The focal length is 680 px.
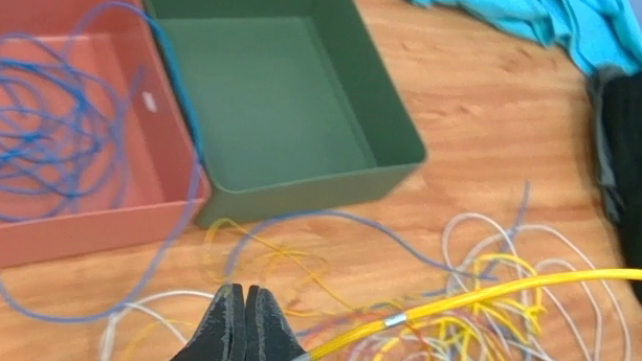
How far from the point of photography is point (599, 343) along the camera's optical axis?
0.593 m

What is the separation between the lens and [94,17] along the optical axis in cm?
50.2

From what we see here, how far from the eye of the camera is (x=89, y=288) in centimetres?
42.0

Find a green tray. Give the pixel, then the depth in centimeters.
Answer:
(310, 188), 48.2 centimeters

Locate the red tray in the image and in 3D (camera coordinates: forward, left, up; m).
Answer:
(25,251), at (0.390, 0.177, -0.042)

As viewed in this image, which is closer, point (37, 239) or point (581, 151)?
point (37, 239)

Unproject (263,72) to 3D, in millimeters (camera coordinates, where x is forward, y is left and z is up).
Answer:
(578, 50, 90)

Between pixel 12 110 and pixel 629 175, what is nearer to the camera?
pixel 12 110

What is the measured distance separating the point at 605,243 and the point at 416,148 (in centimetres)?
24.7

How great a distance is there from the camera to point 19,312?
0.392 m

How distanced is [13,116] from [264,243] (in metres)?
0.199

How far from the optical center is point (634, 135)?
2.282ft

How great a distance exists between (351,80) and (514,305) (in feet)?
0.754

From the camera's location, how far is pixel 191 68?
0.547 m

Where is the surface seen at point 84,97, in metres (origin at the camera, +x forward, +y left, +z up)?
(0.485, 0.173, 0.060)

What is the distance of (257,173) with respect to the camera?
20.61 inches

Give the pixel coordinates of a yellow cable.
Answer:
(514, 287)

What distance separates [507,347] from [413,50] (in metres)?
0.299

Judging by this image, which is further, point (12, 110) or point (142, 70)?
point (142, 70)

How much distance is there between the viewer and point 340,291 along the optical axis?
505mm
